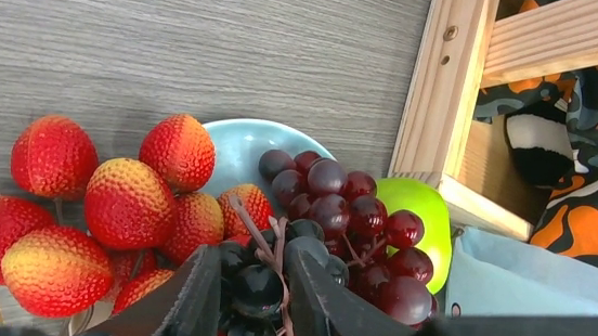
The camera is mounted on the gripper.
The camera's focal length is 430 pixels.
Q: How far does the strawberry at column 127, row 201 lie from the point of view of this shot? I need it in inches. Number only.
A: 6.4
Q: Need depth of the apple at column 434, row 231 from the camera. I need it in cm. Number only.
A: 23.5
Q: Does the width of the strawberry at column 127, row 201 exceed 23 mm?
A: yep
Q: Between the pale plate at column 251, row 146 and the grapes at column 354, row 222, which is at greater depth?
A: pale plate
